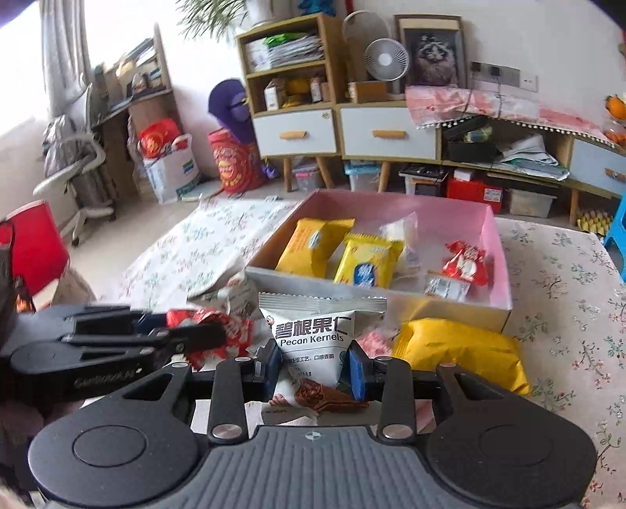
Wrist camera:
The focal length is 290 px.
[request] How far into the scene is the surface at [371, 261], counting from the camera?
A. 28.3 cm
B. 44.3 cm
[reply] A
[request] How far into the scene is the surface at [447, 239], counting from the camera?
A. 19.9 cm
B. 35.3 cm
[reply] B
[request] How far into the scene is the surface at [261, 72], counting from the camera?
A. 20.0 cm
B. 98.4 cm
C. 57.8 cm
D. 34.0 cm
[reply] B
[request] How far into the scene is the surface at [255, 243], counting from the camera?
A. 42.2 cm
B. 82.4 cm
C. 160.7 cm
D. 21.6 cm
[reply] A
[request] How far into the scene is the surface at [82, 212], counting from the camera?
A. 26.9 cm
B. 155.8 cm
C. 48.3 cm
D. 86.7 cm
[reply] B
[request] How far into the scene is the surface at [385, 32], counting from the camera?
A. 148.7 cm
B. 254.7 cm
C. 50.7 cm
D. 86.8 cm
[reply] D
